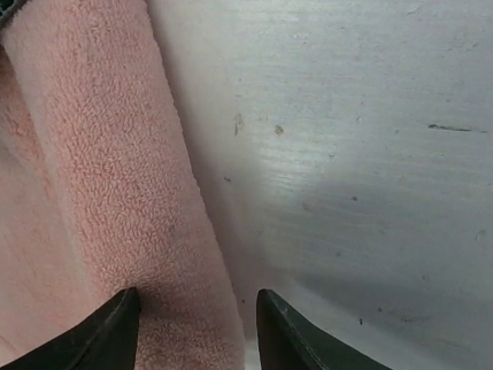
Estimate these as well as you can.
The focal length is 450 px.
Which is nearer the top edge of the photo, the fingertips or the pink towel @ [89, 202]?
the pink towel @ [89, 202]

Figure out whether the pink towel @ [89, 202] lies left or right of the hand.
left

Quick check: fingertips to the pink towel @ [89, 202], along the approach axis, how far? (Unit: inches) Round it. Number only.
1

